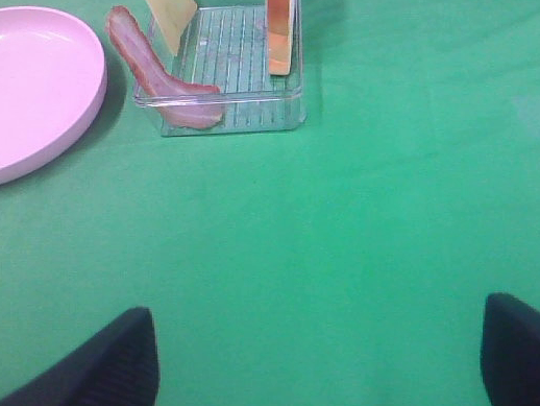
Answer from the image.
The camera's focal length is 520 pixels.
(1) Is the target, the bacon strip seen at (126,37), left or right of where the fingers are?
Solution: It's left for the bacon strip seen at (126,37).
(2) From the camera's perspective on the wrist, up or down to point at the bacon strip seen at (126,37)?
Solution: Up in the wrist-cam view.
